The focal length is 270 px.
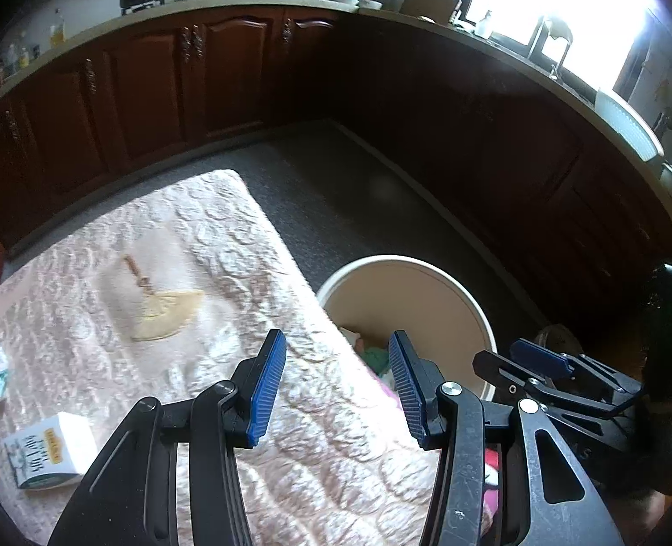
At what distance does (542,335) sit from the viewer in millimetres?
660

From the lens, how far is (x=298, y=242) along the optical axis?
975 mm

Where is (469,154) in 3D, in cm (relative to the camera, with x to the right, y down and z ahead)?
(54.5, -48.7, 94.0)

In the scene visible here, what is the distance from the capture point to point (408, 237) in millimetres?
1086

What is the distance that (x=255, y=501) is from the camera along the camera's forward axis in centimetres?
12.2

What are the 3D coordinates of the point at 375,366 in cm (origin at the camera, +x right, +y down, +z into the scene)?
(7.3, 17.2, 47.6)

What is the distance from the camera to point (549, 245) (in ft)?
2.67

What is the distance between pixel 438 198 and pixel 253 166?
2.923 feet

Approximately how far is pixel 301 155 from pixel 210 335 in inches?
50.59

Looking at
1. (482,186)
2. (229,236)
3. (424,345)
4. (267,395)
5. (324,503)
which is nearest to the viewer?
(267,395)

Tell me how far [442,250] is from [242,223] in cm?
99.2

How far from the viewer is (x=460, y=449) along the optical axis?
0.05 meters

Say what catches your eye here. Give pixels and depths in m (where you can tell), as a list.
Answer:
- window (604, 34)
- dark wood cabinets (494, 131): 0.794 m
- quilted tablecloth (200, 258): 0.225 m

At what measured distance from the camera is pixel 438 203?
1.19 m

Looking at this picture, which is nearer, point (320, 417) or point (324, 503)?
point (324, 503)

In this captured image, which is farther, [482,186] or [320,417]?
[482,186]

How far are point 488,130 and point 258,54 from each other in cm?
101.4

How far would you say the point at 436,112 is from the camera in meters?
0.95
